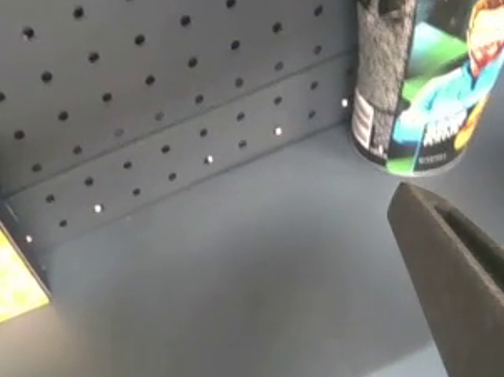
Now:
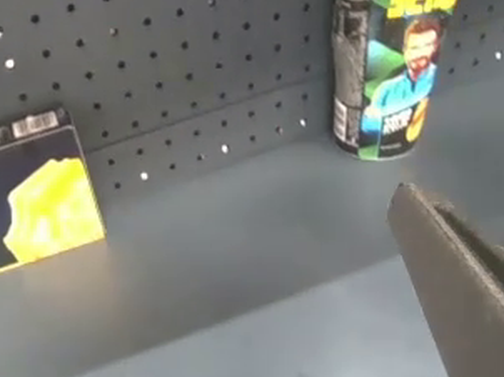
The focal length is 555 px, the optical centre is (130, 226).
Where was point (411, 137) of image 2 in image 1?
[460, 144]
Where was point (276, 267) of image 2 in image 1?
[279, 352]
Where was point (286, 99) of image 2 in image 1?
[288, 92]
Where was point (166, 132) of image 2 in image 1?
[122, 154]
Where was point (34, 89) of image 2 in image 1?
out of view
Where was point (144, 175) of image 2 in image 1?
[98, 208]
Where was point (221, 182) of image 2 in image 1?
[202, 209]
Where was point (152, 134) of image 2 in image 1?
[104, 158]
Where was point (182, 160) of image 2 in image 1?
[149, 183]
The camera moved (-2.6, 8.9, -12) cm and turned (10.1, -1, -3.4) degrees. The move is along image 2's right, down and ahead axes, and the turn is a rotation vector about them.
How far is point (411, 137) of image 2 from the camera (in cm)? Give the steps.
Same point in image 1: (460, 144)
Lens distortion: small
Corrected for the turn = (460, 144) rotated by (-10.1, 1, 3.4) degrees = (472, 262)
Shift in y = 262 − 137 = 125 px
Pixels from centre = 262 − 226 = 36 px
Depth = (focal length × move down − pixels from centre × move ahead) ÷ shift = (555 × 8.9 − 36 × (-12)) ÷ 125 = (4939.5 − (-432)) ÷ 125 = 5371.5 ÷ 125 = 43.0 cm
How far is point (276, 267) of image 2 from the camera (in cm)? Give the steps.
Same point in image 1: (279, 352)
Lens distortion: small
Corrected for the turn = (279, 352) rotated by (-10.1, 1, 3.4) degrees = (287, 471)
Shift in y = 471 − 267 = 204 px
Pixels from centre = 471 − 226 = 245 px
Depth = (focal length × move down − pixels from centre × move ahead) ÷ shift = (555 × 8.9 − 245 × (-12)) ÷ 204 = (4939.5 − (-2940)) ÷ 204 = 7879.5 ÷ 204 = 38.6 cm
